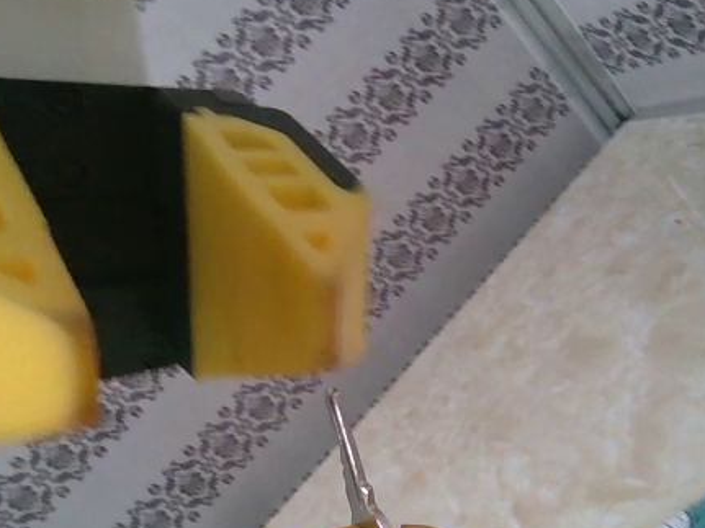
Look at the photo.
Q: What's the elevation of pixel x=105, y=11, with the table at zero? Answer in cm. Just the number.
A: 33.6
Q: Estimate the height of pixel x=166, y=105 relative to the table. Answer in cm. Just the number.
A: 31.4
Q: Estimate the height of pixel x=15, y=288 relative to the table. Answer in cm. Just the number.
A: 30.7
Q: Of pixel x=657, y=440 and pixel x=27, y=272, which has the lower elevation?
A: pixel x=657, y=440
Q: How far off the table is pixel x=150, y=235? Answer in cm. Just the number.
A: 29.8
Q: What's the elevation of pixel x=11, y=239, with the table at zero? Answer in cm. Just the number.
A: 31.2
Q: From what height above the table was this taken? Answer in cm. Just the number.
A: 30.1
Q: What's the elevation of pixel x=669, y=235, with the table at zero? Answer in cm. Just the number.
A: 0.0
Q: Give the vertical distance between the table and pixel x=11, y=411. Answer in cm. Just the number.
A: 29.8
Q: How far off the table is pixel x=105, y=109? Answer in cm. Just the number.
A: 32.3
